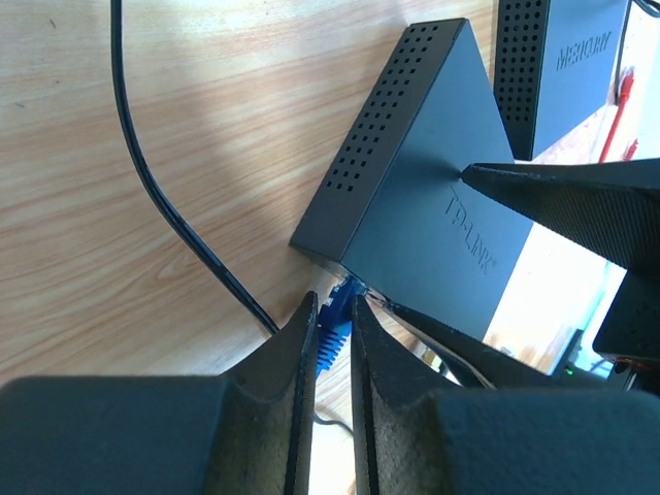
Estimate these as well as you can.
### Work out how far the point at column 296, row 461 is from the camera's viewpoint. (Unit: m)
0.071m

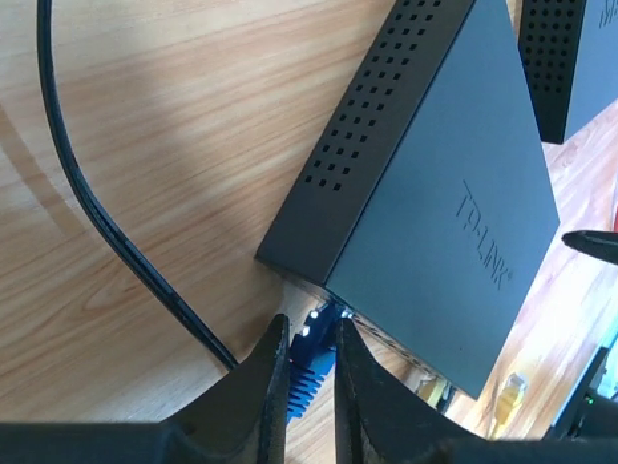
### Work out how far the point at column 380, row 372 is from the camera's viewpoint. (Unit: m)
0.098m

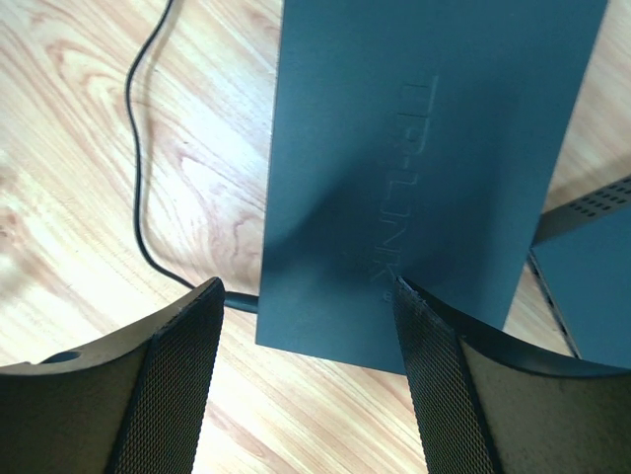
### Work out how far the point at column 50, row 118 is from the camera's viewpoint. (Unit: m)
0.183m

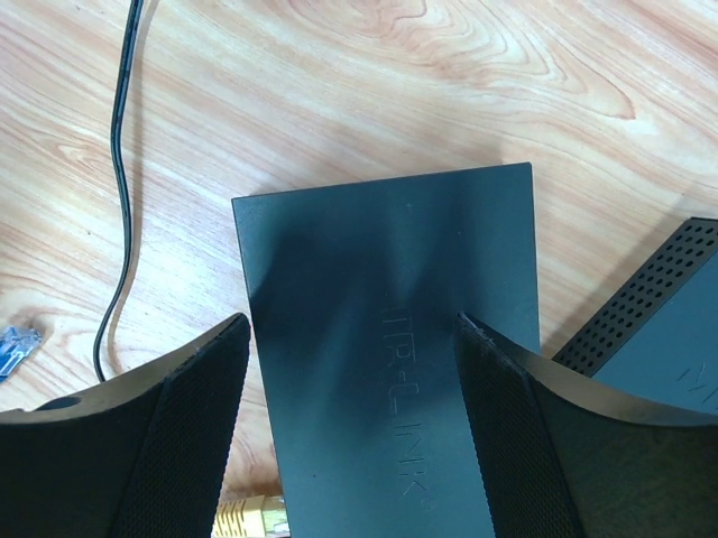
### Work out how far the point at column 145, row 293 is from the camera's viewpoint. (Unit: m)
0.171m

